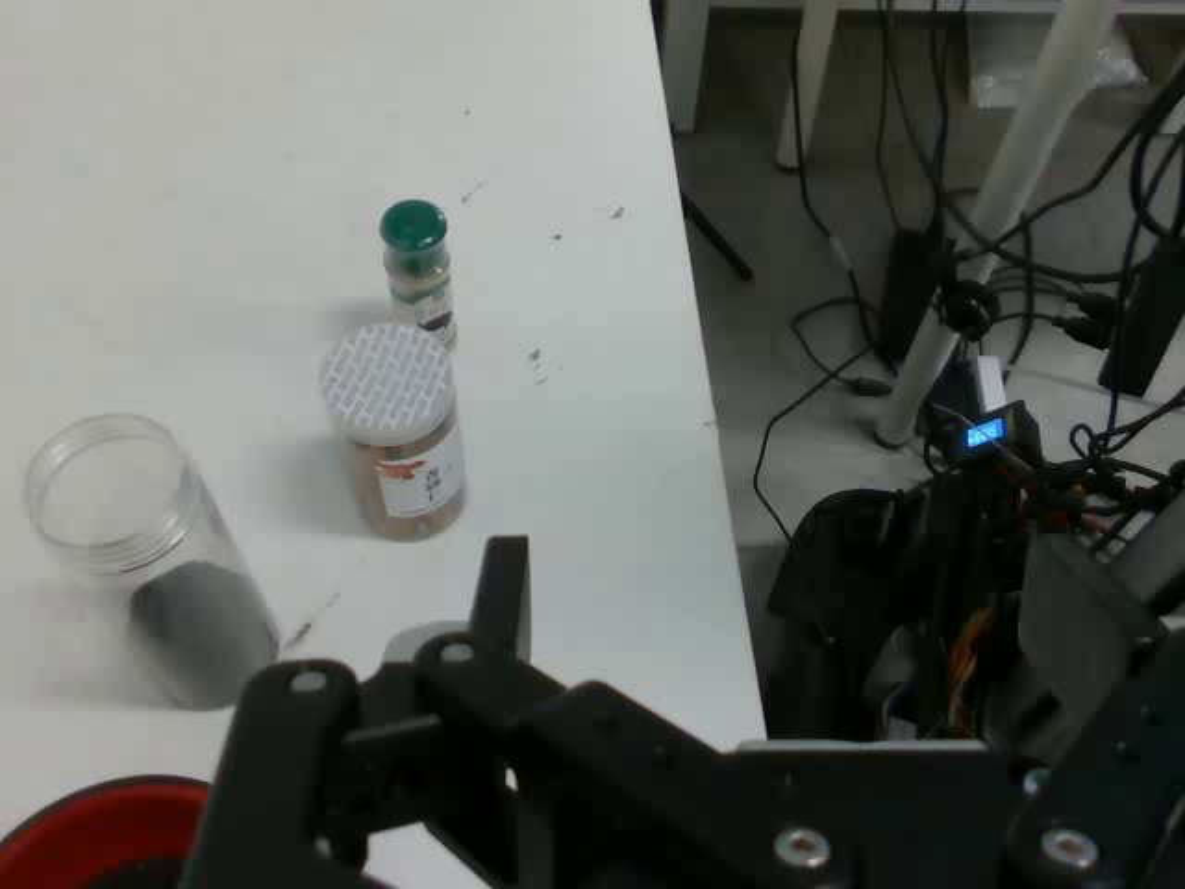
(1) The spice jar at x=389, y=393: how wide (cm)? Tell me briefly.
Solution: Around 5.2 centimetres, I'd say.
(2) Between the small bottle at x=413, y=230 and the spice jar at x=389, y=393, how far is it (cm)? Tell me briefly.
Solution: roughly 11.9 centimetres
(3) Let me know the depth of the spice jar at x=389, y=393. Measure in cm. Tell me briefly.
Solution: Its depth is about 53.3 centimetres.
